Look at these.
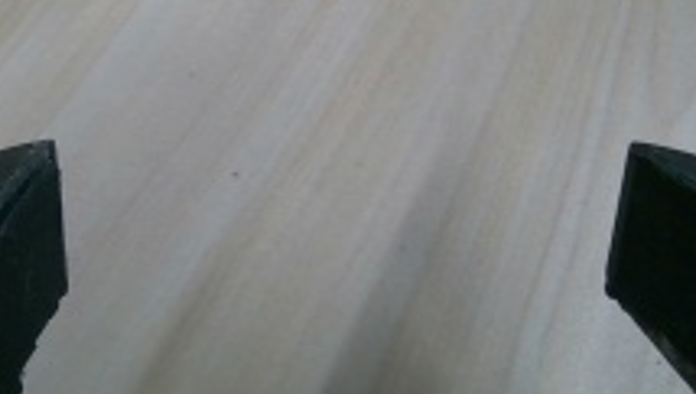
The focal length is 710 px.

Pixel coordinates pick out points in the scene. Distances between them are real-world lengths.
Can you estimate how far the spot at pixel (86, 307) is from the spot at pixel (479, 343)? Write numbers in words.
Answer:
Seventy-six millimetres
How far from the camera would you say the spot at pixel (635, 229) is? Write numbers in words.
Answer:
Ninety-six millimetres
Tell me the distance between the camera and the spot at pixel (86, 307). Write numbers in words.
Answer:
One hundred thirty-three millimetres
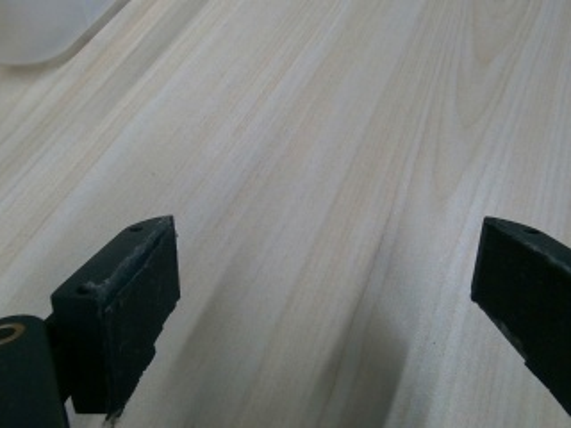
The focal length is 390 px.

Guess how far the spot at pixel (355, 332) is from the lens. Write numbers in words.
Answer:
One hundred twenty-three millimetres
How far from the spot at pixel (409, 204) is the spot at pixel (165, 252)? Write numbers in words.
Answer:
Ninety-four millimetres
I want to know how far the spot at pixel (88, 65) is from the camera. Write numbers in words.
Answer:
One hundred fifty-nine millimetres
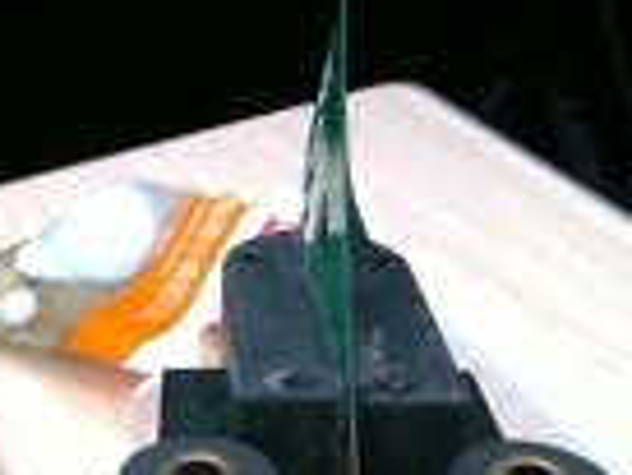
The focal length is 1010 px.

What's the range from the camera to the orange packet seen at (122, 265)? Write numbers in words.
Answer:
Five hundred thirty-five millimetres
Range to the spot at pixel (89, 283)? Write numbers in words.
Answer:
Five hundred twenty-one millimetres
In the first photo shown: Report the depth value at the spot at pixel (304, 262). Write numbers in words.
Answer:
One hundred forty-three millimetres
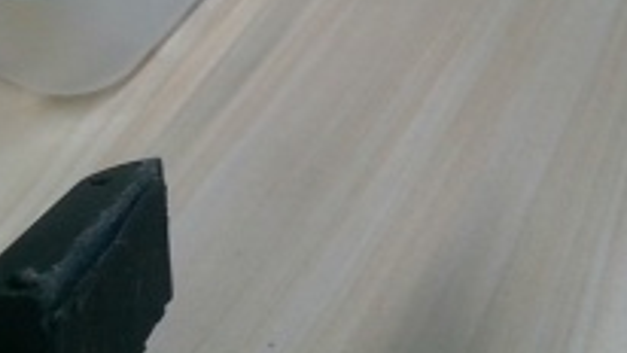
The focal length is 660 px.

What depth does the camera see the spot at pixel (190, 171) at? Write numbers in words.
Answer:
One hundred eighty-seven millimetres
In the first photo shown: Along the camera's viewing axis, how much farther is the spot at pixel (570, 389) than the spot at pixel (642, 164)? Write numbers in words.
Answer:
Forty-nine millimetres
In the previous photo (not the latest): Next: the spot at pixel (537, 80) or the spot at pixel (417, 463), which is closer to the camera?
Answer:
The spot at pixel (417, 463)
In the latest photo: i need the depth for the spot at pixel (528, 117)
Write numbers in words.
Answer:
One hundred ninety-six millimetres
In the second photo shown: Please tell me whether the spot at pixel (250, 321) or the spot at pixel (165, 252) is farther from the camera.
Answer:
The spot at pixel (250, 321)
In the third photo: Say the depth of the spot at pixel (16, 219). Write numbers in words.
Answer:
Six hundred twenty-two millimetres
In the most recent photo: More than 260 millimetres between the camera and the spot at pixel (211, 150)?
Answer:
No
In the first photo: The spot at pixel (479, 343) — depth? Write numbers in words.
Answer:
One hundred forty-two millimetres
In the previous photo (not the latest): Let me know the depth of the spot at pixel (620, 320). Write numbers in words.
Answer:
Five hundred sixty-one millimetres
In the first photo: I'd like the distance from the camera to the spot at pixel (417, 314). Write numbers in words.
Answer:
One hundred forty-three millimetres
